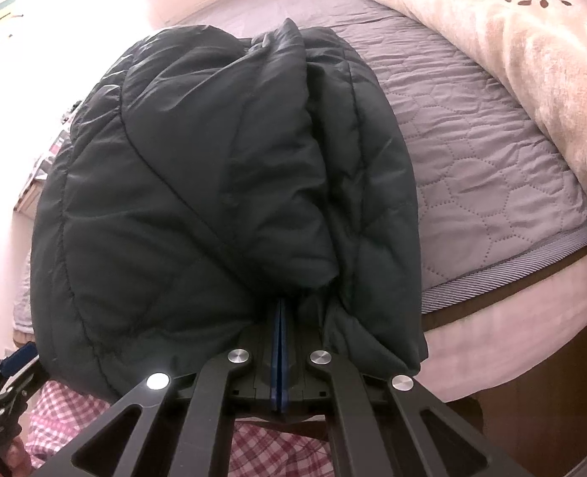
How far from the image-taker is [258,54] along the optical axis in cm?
10.8

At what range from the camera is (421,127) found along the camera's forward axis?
0.18 metres

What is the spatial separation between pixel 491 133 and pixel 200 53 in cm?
21.9

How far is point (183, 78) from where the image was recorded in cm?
10.3

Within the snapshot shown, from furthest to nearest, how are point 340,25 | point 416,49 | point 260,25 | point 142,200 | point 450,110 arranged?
point 260,25, point 340,25, point 416,49, point 450,110, point 142,200

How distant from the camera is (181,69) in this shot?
0.355 ft

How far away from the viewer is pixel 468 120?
0.553ft

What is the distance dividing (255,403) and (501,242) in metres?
0.16

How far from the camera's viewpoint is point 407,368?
8.7 centimetres

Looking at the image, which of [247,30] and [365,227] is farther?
[247,30]

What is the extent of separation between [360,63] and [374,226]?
0.11m

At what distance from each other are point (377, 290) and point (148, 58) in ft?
0.59

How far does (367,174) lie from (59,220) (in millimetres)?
149

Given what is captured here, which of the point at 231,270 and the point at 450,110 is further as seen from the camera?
the point at 450,110

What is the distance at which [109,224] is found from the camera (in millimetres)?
89

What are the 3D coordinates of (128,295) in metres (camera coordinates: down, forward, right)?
(0.023, 0.090, -0.068)

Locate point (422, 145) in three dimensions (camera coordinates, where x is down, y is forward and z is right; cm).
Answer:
(-7.0, 17.1, 9.7)

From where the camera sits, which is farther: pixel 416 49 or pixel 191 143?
pixel 416 49

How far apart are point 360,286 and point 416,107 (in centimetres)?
18.2

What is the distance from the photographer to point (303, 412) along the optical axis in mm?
64

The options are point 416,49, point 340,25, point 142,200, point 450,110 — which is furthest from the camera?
point 340,25

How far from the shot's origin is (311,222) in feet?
0.33

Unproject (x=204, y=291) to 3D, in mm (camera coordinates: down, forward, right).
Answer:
(21, 100, -36)
